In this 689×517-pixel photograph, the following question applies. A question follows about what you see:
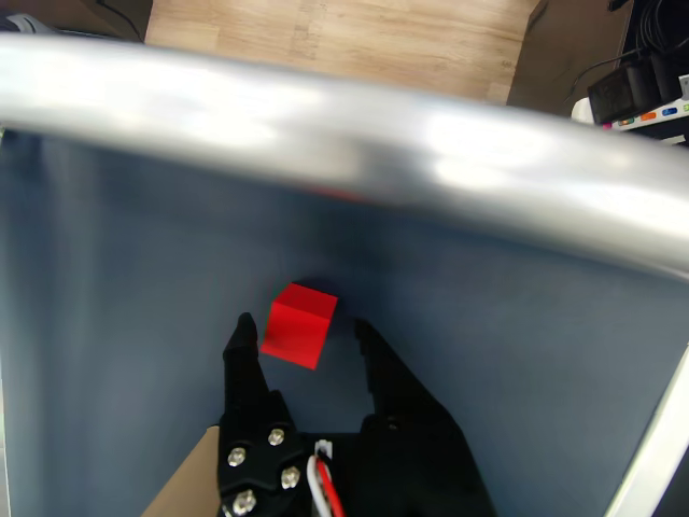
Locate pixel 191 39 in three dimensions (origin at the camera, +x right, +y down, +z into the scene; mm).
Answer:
(-454, -683, 816)

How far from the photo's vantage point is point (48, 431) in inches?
7.35

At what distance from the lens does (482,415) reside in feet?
0.474

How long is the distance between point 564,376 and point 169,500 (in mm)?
204

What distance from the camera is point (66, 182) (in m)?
0.159

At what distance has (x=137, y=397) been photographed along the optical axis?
17.3 centimetres

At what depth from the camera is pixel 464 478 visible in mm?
66

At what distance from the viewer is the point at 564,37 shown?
495 mm

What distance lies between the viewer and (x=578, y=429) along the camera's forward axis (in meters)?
0.139

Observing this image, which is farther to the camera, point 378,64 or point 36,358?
point 378,64

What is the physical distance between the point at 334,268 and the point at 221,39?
3.311ft

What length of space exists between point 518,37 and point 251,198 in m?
0.969

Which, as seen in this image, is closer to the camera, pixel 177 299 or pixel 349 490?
pixel 349 490

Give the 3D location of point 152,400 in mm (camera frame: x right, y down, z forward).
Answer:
(-120, 92, 172)

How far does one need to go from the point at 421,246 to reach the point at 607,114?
39.5cm

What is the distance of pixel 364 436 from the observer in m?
0.075

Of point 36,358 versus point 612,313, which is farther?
point 36,358

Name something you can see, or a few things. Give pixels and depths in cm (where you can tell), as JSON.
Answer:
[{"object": "red cube", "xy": [296, 326], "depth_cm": 12.6}, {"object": "silver rail", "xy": [354, 145]}]
